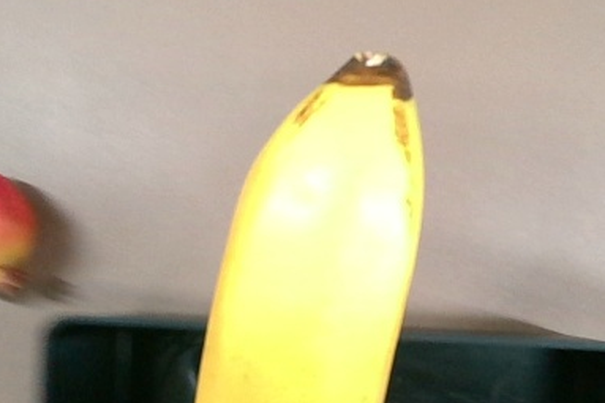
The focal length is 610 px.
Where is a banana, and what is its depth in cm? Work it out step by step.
Position in the image: (315, 275)
Opposite edges: (209, 321), (393, 351)
Size in the image = sqrt((393 - 209)^2 + (351 - 321)^2) = 186 px
Physical size: about 3.4 cm
Distance from the camera = focal length * physical size / size in the image = 610 * 3.4 / 186 = 11.2 cm
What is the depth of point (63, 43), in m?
0.405
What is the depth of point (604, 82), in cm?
40.1
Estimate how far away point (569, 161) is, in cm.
40.0
